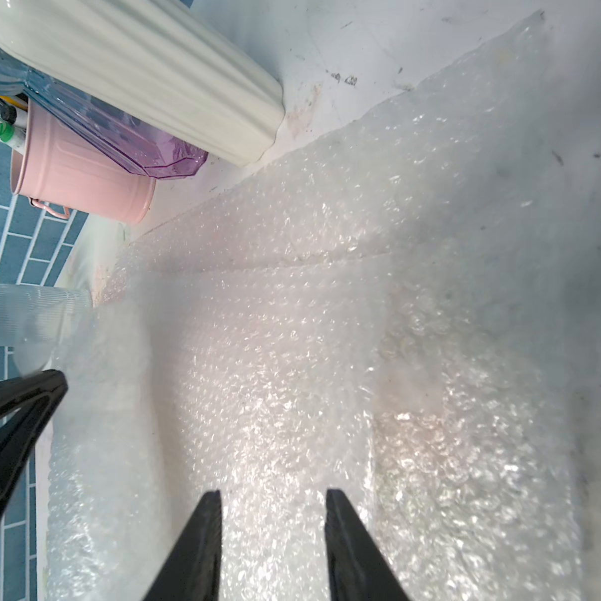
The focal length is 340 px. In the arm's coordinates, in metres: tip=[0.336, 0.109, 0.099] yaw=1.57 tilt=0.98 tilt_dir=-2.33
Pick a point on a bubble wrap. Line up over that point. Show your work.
Bubble wrap: at (347, 303)
Where the gripper would land: (405, 452)
Offset right in the image ≈ -0.026 m
Offset up in the image ≈ 0.066 m
Image right, in the arm's axes = (cos(yaw), sin(yaw)) = (cos(1.57), sin(1.57)) = (0.001, 1.000)
Image up, in the arm's axes = (-sin(yaw), cos(yaw)) = (-1.000, 0.001)
Move = offset right · image right + offset up · image up = -0.026 · (0.001, 1.000) + 0.066 · (-1.000, 0.001) = (-0.066, -0.026) m
Goal = tip + move = (0.336, 0.109) + (-0.066, -0.026) = (0.270, 0.083) m
Length of the move = √((-0.066)² + (-0.026)²) = 0.071 m
Lined up to begin with (within 0.02 m)? 0.071 ≥ 0.02, so no
